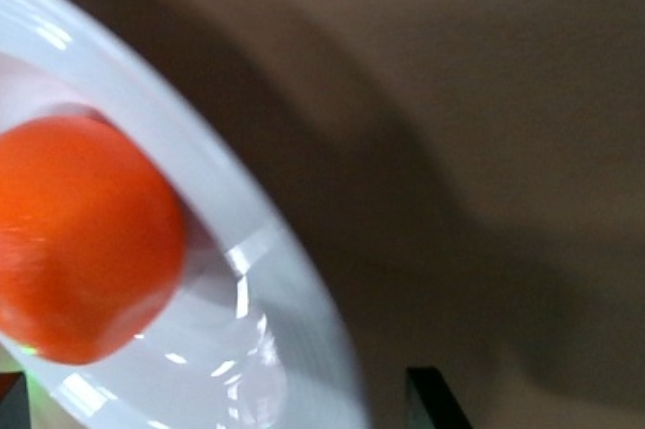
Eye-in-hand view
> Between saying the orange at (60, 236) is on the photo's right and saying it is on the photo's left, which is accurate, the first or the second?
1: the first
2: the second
2
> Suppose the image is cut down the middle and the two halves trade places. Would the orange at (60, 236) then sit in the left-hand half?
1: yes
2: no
2
